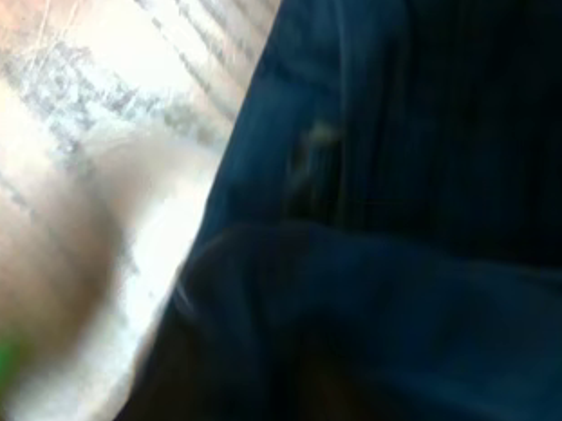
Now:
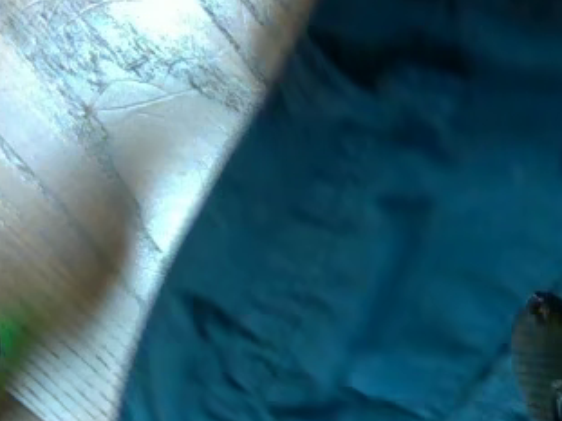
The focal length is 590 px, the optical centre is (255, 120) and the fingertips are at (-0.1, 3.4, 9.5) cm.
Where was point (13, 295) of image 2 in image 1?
[6, 318]
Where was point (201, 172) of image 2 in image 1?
[177, 200]
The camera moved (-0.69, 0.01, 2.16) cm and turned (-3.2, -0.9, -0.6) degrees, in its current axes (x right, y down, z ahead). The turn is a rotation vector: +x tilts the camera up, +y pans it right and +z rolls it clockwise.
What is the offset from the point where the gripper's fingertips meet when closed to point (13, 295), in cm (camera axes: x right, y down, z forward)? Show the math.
In image 1: (6, 318)
Lens distortion: small, but the point shifts too little to triangulate reliably
Depth by eye ≈ 20.7 cm
Right of the camera = (x − centre x) × depth ÷ focal length = (13 − 255) × 20.7 ÷ 590 = -8.5 cm
Down from the camera = (y − centre y) × depth ÷ focal length = (295 − 120) × 20.7 ÷ 590 = 6.1 cm
From the fingertips = (right, down, depth) − fingertips = (-8.5, 6.1, 20.7) − (-0.1, 3.4, 9.5) = (-8.4, 2.7, 11.2) cm
Between the fingers? no
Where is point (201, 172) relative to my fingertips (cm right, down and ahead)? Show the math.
In image 1: (177, 200)
Lens distortion: small
Corrected for the turn = (177, 200) rotated by (3.2, 0.9, 0.6) degrees = (186, 166)
Shift in x = 186 − 201 = -15 px
Pixels from centre = 186 − 255 = -69 px
Depth = (focal length × move right − pixels from centre × move ahead) ÷ shift = (590 × (-0.69) − (-69) × 2.16) ÷ (-15) = (-407.1 − (-149.04)) ÷ (-15) = -258.06 ÷ (-15) = 17.2 cm
Right of the camera = (x − centre x) × depth ÷ focal length = (201 − 255) × 17.2 ÷ 590 = -1.6 cm
Down from the camera = (y − centre y) × depth ÷ focal length = (172 − 120) × 17.2 ÷ 590 = 1.5 cm
From the fingertips = (right, down, depth) − fingertips = (-1.6, 1.5, 17.2) − (-0.1, 3.4, 9.5) = (-1.5, -1.9, 7.7) cm
Between the fingers? no
